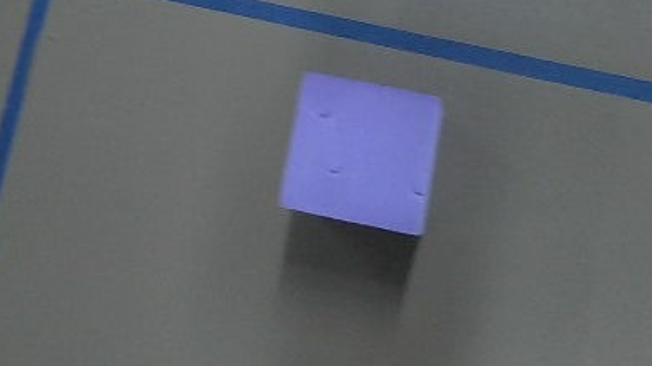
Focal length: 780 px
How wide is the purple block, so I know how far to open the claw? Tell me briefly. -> That'd be about 63 millimeters.
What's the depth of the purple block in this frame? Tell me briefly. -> Approximately 338 millimeters.
